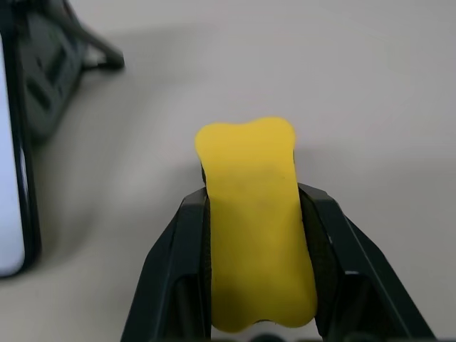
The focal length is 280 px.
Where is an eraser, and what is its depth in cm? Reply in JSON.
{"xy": [258, 239], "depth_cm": 8.2}
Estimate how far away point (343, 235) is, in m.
0.07
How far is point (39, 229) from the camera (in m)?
0.12
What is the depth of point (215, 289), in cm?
7.7
